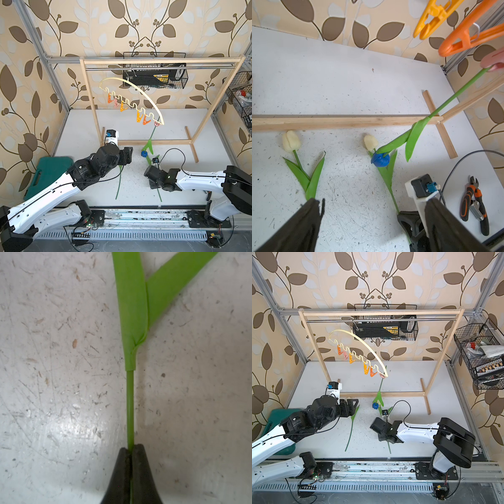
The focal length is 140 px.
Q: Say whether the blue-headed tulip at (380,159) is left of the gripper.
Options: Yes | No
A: No
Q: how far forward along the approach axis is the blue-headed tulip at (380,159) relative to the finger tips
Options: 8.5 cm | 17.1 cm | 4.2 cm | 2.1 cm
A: 17.1 cm
